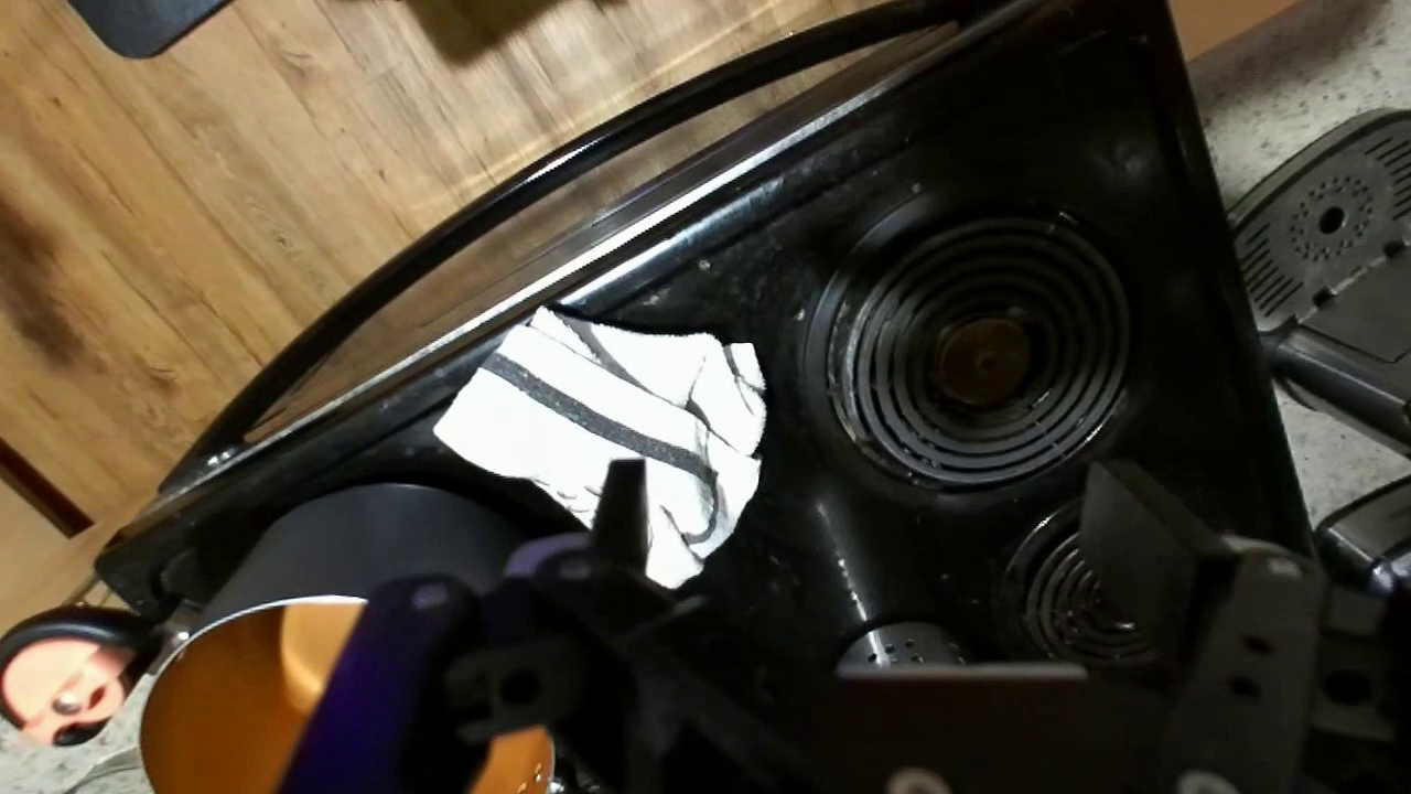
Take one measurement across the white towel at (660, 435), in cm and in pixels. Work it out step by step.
Actual span: about 19.2 cm
Edges: (506, 336), (752, 494)
Apparent span = sqrt((752 - 506)^2 + (494 - 336)^2) = 292 px
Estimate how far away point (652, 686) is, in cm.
9.0
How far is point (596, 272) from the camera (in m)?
0.495
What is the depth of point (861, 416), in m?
0.542
